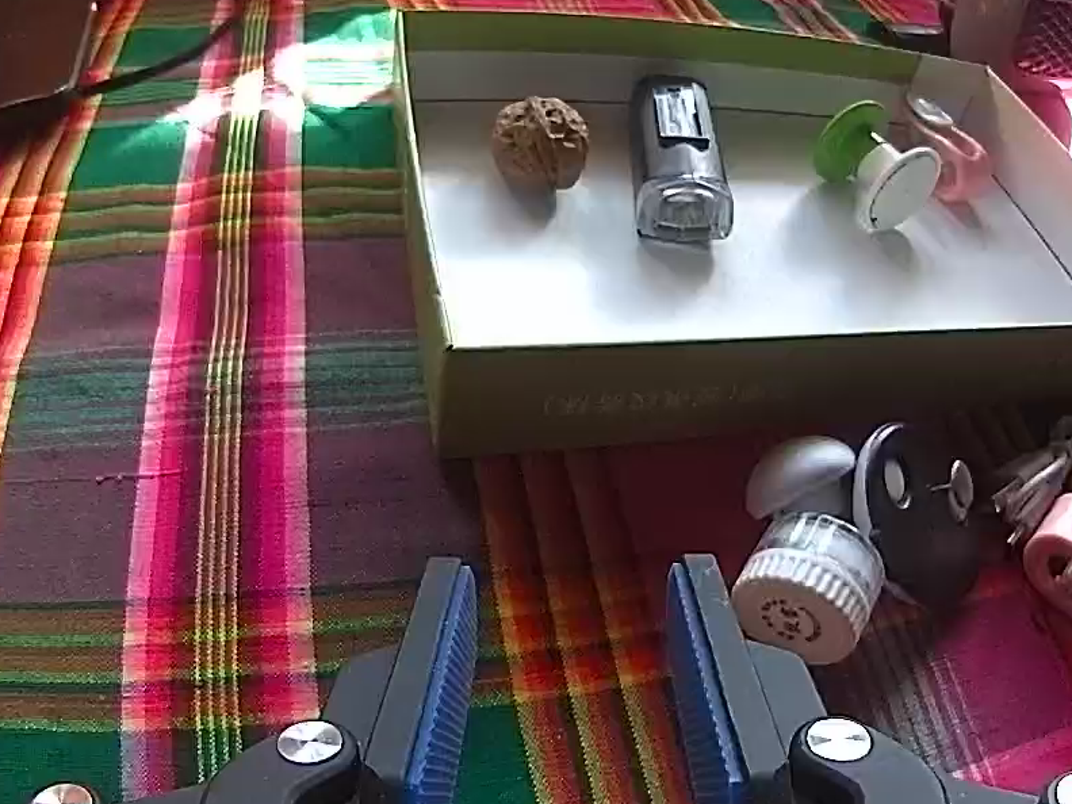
Operator: Measure the walnut at (540, 142) to the plaid cloth at (96, 478), straight line.
Robot: about 147 mm
Operator: I'm about to grab the walnut at (540, 142). How wide is it?
Robot: about 28 mm
Operator: Compute the depth of the plaid cloth in camera coordinates.
Robot: about 163 mm
